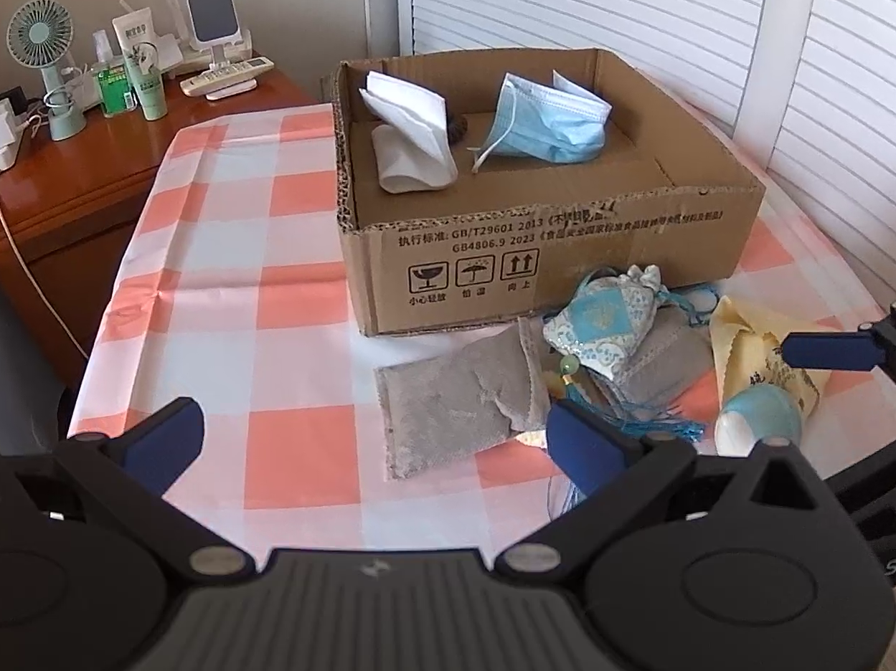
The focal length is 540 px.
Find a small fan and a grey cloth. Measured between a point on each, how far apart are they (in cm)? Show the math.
Small fan: at (40, 32), depth ≈ 59.1 cm
Grey cloth: at (446, 408), depth ≈ 24.5 cm
Gap in the image plane ≈ 65.0 cm
Depth gap = 59.1 − 24.5 = 34.6 cm
Distance = √(gap in the image plane² + depth gap²) = √(65.0² + 34.6²) = 73.6 cm
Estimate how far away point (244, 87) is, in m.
0.718
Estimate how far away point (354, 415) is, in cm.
27.0
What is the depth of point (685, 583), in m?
0.049
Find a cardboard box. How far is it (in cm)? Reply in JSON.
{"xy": [506, 243], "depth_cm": 26.3}
